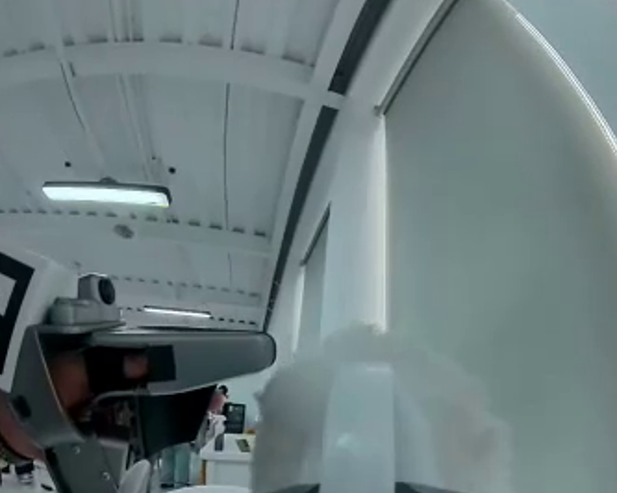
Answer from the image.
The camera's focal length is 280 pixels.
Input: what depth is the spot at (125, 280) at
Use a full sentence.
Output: The spot at (125, 280) appears at a camera distance of 173.3 in.
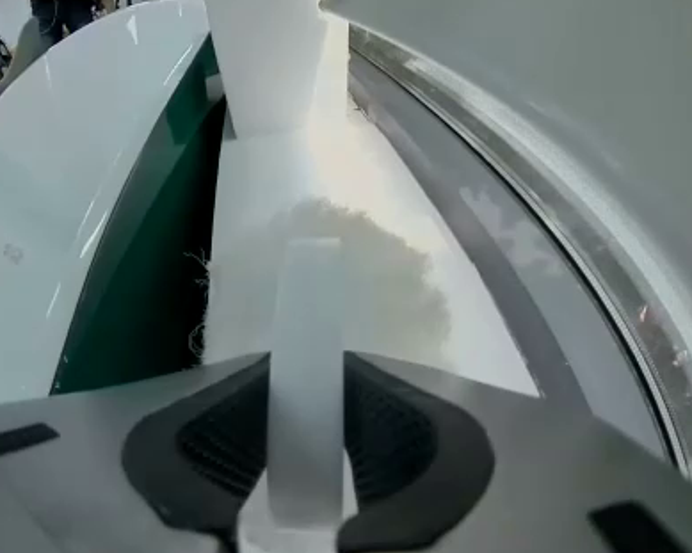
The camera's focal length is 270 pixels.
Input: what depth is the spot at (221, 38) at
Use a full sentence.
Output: The spot at (221, 38) appears at a camera distance of 9.8 in.
